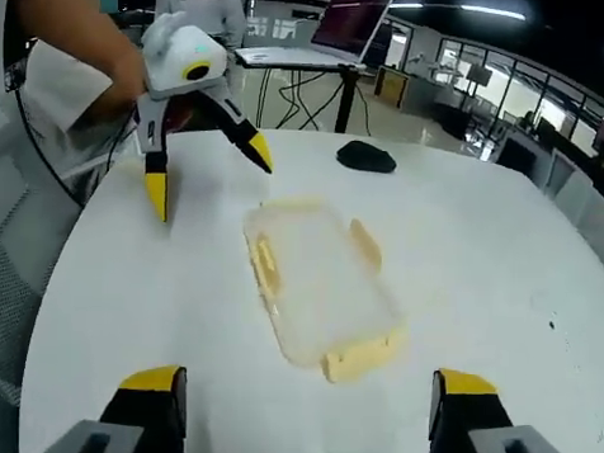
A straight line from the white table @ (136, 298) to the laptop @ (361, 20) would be 69 cm long.
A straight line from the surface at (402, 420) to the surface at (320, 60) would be 65 cm long.
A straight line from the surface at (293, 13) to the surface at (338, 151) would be 525 cm long.
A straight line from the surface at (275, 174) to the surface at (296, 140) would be 14 cm long.
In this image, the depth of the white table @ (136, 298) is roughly 19 cm.
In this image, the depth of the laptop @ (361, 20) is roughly 49 cm.
